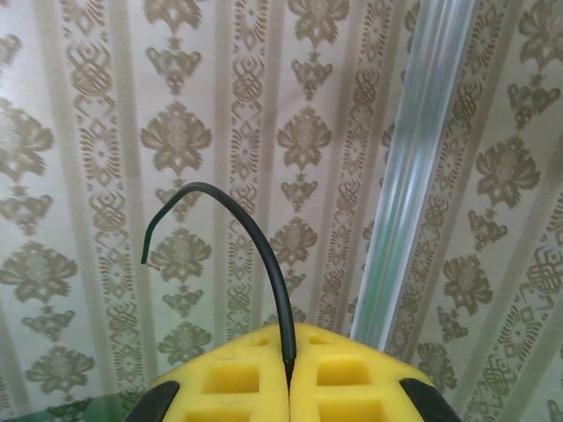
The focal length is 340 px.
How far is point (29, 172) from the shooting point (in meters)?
0.306

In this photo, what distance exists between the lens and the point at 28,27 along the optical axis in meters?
0.267

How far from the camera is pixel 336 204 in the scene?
0.451 metres

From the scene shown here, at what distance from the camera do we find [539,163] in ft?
1.030

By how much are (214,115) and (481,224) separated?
0.310 metres

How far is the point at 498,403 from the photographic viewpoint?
1.221 feet

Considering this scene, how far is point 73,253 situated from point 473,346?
0.455 metres

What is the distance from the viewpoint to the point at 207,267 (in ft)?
1.368

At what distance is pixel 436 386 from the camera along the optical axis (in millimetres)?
454

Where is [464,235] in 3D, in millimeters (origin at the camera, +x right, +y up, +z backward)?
(209, -28, -395)

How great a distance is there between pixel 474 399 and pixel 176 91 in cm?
47.5

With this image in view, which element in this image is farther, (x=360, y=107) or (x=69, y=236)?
(x=360, y=107)

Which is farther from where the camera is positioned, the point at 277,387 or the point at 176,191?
the point at 176,191

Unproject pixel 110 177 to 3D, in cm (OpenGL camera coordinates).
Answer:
(-17.0, 3.3, -33.4)

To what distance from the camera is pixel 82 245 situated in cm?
35.0

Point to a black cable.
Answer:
[264,256]

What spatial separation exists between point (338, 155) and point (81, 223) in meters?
0.292

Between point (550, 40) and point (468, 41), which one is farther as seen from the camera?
point (468, 41)
